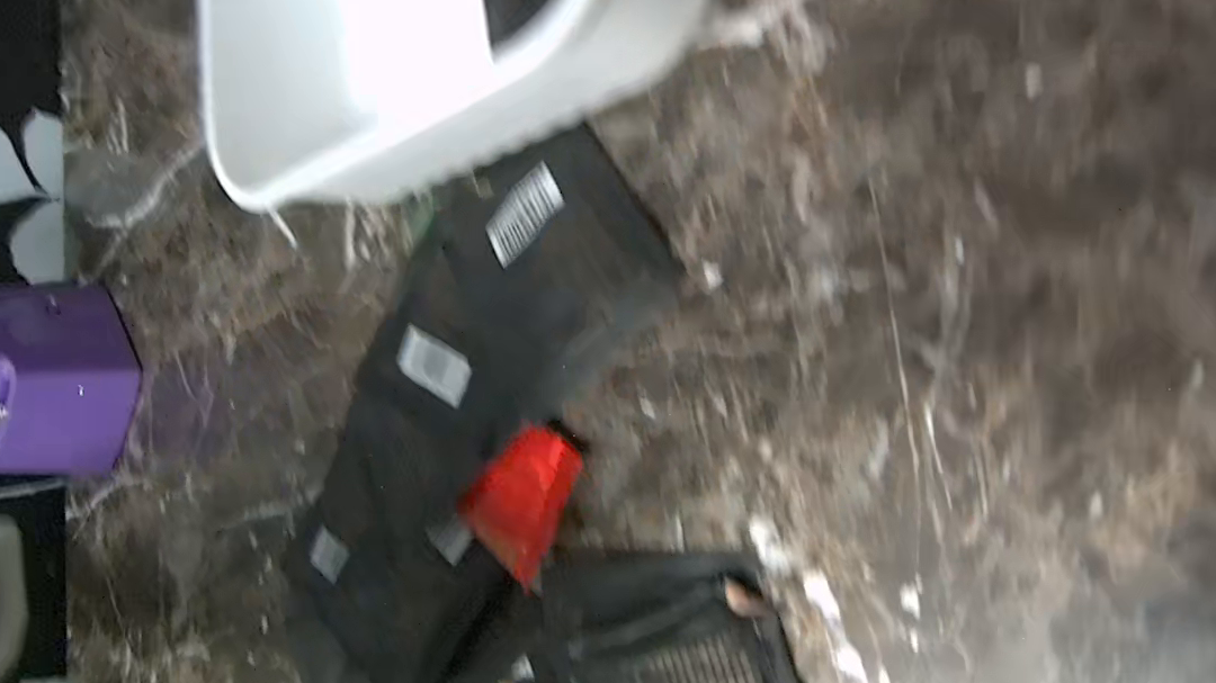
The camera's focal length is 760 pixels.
The vertical direction in the picture that takes the white storage box seen at 363,93 to the red sachet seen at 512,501 is down.
To sit at the horizontal centre of the frame, the white storage box seen at 363,93 should move right.
